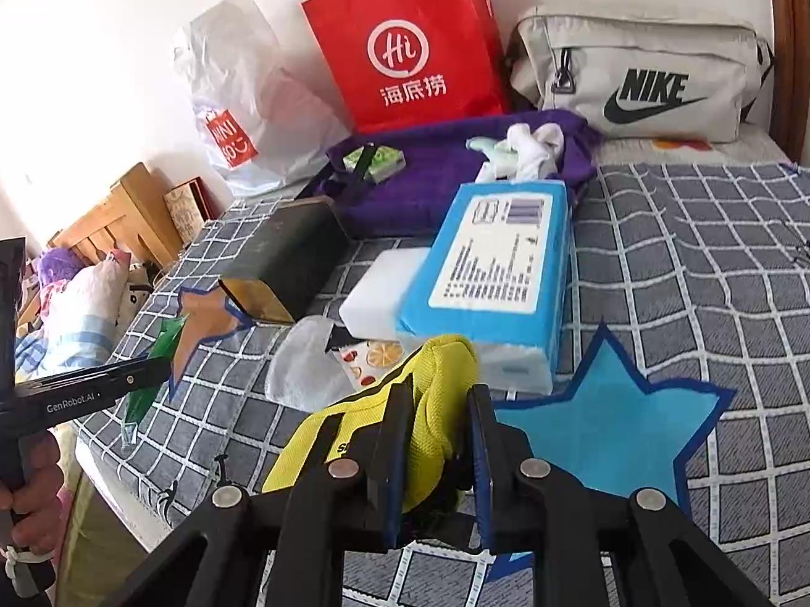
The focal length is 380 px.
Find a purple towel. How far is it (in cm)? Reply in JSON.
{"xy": [408, 203], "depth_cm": 35.4}
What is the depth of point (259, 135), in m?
0.472
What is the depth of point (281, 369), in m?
0.286
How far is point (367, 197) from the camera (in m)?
0.458
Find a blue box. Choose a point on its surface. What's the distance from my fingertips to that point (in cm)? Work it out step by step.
Where the fingertips would meet: pixel (442, 403), depth ≈ 12.9 cm
Blue box: pixel (491, 281), depth ≈ 22.5 cm
Ahead = object depth − fingertip depth = 22.5 − 12.9 = 9.6 cm
Right of the fingertips ≈ 3.0 cm
Down from the fingertips ≈ -4.7 cm
Distance = √(ahead² + right² + down²) = √(9.6² + 3.0² + (-4.7)²) = 11.1 cm
